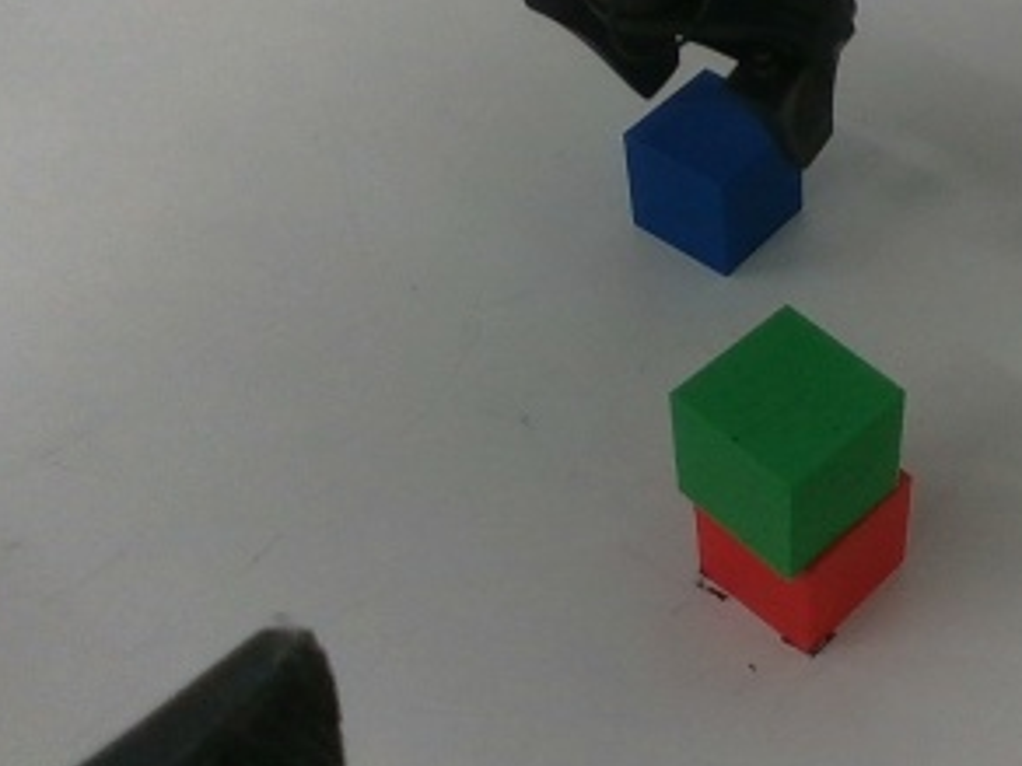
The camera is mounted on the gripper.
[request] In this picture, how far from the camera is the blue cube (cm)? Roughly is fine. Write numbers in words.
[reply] fifty-eight centimetres
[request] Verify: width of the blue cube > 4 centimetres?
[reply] yes
